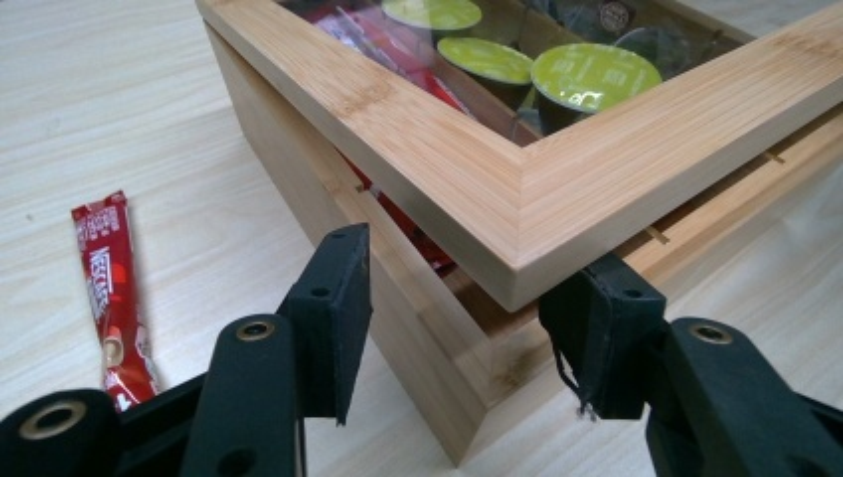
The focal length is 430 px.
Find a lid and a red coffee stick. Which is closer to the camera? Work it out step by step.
Lid: pixel (589, 74), depth ≈ 18.0 cm
Red coffee stick: pixel (100, 217), depth ≈ 21.9 cm
Compare the depths: 18.0 < 21.9
Answer: lid
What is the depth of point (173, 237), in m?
0.222
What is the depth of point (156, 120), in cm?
28.2
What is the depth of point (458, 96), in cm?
18.7
